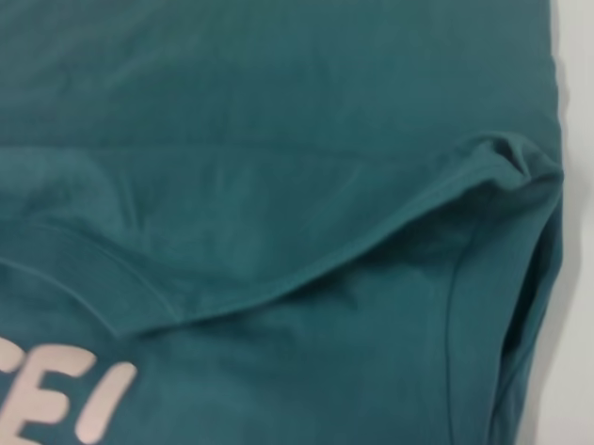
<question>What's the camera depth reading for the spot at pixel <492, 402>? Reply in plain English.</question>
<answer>21.7 cm or so.</answer>
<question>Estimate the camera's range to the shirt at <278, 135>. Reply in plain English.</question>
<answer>30.3 cm, roughly.</answer>
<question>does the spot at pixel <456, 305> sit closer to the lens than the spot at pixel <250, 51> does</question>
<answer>yes</answer>
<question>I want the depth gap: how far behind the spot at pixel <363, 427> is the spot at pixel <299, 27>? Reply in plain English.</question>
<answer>Roughly 10.8 cm.</answer>
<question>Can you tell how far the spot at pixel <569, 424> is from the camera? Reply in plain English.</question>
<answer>Maybe 21.0 cm.</answer>
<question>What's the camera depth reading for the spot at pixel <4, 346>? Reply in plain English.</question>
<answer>Looks like 27.9 cm.</answer>
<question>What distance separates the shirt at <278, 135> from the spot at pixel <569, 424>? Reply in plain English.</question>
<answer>Around 18.7 cm.</answer>
